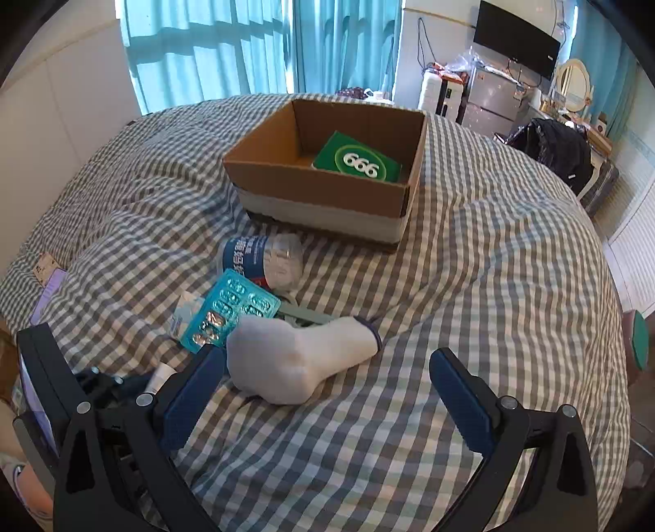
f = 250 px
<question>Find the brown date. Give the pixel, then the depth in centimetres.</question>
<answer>I can't tell, because I don't see any brown date.</answer>
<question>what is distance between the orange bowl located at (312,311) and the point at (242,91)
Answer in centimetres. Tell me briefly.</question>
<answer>The camera can't see the orange bowl from here.</answer>
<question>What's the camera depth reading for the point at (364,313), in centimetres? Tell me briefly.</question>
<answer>The depth is 26.7 centimetres.</answer>
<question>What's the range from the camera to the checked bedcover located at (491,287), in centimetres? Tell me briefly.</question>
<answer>I'd say 24.3 centimetres.</answer>
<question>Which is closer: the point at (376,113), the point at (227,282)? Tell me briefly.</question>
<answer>the point at (227,282)</answer>
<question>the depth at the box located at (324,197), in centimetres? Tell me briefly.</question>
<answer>25.5 centimetres from the camera.</answer>
